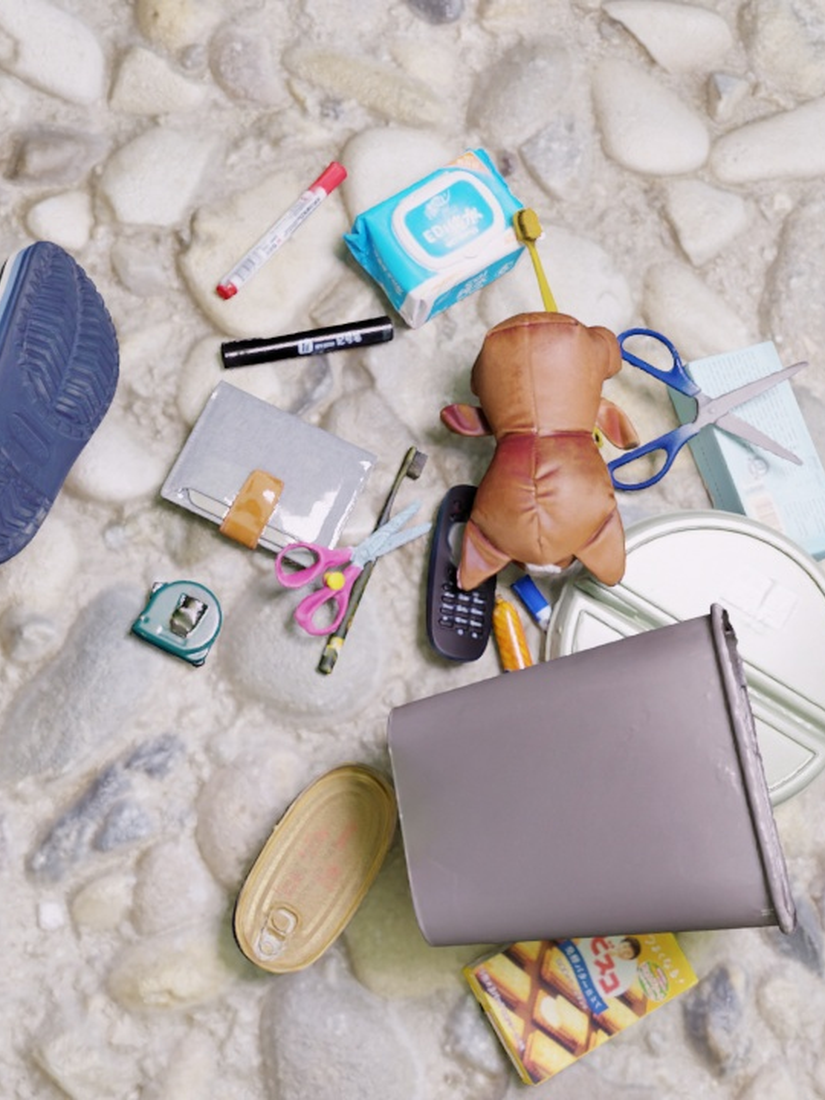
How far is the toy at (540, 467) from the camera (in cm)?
100.9
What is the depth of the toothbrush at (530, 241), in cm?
105.9
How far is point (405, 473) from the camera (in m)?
1.01
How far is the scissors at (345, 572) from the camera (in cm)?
99.9
